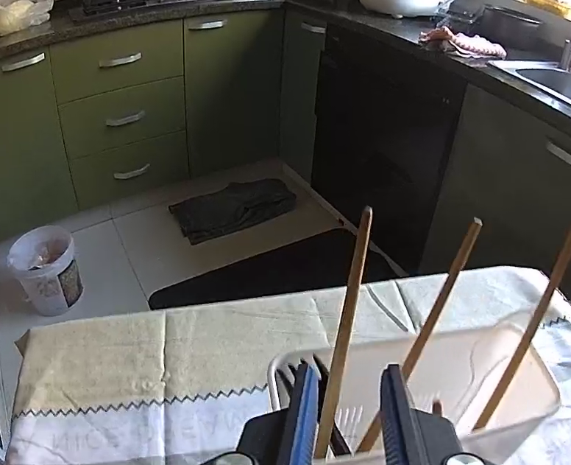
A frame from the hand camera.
**Question:** Work out whether the white utensil basket at [534, 397] or the cloth-covered table at [93, 369] is the more distant one.
**Answer:** The cloth-covered table

**Question:** Identify the one closer to the camera: the spot at pixel [24, 384] or the spot at pixel [37, 169].
**Answer:** The spot at pixel [24, 384]

**Question:** Let me know the depth of the spot at pixel [254, 46].
**Answer:** ~159.9 centimetres

**Question:** Based on this photo, what's the distance between the white utensil basket at [534, 397] and the spot at pixel [37, 169]?
**Answer:** ~163.6 centimetres

**Question:** The spot at pixel [94, 66]: less than 50 centimetres from camera?
**Answer:** Nope

**Question:** farther from camera: the spot at pixel [98, 441] or the spot at pixel [357, 186]?
**Answer:** The spot at pixel [357, 186]

**Question:** What depth does the camera see the spot at pixel [486, 385] at?
**Answer:** ~23.4 centimetres

